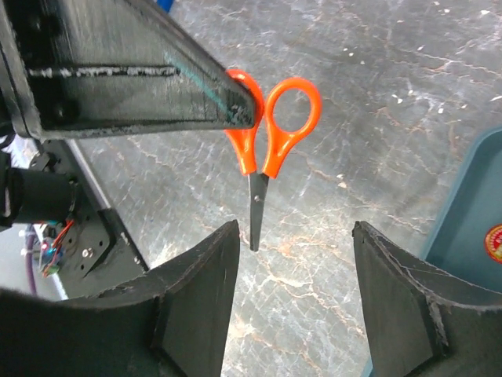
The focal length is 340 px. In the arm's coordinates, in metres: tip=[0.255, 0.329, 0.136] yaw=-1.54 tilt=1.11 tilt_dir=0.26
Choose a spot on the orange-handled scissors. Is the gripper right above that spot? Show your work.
Orange-handled scissors: pixel (271, 141)
Spot straight below the gripper: (365, 236)
Error right in the picture ~ -0.009 m
Error up in the picture ~ 0.038 m
Picture right, in the arm's axes = (cos(yaw), sin(yaw)) = (cos(-1.54), sin(-1.54)) = (0.031, -1.000)
Picture up, in the arm's axes = (-sin(yaw), cos(yaw)) = (1.000, 0.031)
Move = error right * picture right + error up * picture up = -0.009 * (0.031, -1.000) + 0.038 * (1.000, 0.031) = (0.038, 0.010) m
New position = tip + move = (0.255, 0.329) + (0.038, 0.010) = (0.293, 0.339) m
Length of the move = sqrt(0.038**2 + 0.010**2) = 0.039 m
Lined up (within 0.02 m)? 0.039 >= 0.02, so no
